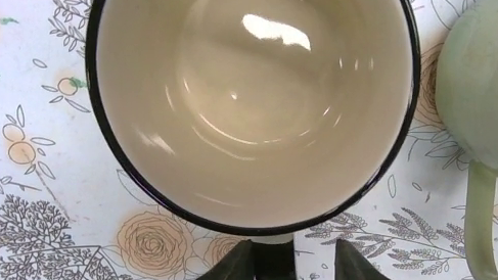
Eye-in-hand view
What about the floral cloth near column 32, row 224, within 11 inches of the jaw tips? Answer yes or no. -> yes
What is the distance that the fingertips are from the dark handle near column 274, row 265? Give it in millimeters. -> approx 9 millimeters
